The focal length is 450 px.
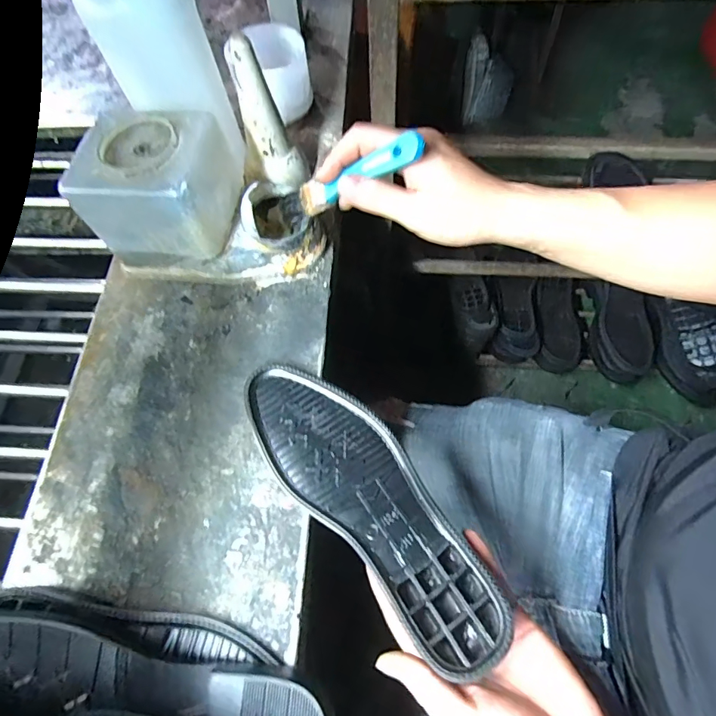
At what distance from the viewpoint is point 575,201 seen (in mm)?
347

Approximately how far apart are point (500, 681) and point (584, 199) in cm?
35.5

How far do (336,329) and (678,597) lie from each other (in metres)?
0.91

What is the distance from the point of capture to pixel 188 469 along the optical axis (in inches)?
14.62

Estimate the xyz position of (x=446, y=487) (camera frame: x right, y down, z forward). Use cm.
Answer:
(10.5, 15.3, 52.7)

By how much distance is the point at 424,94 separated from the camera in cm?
136.2

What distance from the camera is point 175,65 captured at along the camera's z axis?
15.12 inches

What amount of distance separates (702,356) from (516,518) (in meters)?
0.73

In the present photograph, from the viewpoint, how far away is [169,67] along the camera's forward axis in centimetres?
38.3

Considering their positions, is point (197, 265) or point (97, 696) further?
point (197, 265)

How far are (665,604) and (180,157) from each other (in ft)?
1.58

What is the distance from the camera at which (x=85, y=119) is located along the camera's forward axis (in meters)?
0.61

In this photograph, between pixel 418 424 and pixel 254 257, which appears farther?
pixel 418 424

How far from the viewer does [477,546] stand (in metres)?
0.33

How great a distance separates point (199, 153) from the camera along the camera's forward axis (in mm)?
371

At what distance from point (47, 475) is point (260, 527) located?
192 millimetres

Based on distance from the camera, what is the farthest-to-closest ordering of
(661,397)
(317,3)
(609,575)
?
(661,397) → (317,3) → (609,575)

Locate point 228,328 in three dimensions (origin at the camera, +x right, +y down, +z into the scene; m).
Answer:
(-0.124, -0.028, 0.425)

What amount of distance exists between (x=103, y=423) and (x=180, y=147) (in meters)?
0.24

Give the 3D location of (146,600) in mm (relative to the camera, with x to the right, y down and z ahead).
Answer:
(-157, 181, 331)

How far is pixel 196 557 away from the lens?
0.34 meters

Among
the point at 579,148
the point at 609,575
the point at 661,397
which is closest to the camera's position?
the point at 609,575

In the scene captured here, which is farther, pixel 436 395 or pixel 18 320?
pixel 436 395
